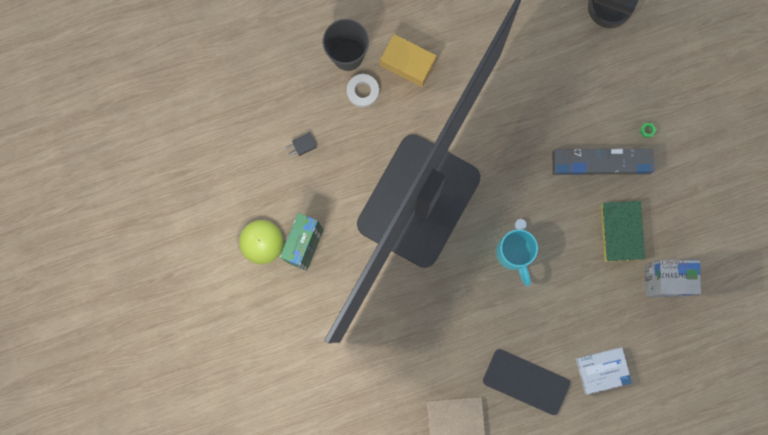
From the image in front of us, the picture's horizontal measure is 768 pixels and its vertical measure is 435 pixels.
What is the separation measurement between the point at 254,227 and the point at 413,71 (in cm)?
42.2

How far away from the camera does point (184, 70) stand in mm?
2254

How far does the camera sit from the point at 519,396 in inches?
85.60

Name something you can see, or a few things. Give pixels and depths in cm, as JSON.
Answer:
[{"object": "monitor", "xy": [398, 178], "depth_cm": 221.8}, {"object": "phone", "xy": [526, 381], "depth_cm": 217.7}]

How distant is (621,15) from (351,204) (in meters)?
0.631

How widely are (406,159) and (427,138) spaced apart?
0.059m

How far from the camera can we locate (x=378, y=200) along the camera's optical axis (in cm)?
221.4

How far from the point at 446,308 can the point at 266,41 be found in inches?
24.63

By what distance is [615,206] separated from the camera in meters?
2.192

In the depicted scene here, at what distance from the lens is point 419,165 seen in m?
2.220

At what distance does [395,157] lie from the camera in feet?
7.291

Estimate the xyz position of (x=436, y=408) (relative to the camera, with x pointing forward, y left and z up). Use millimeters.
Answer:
(2158, -99, -355)

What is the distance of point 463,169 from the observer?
221.9 cm

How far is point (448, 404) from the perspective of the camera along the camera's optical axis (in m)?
2.159

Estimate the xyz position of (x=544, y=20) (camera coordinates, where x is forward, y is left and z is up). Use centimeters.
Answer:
(225.8, -31.3, 38.4)
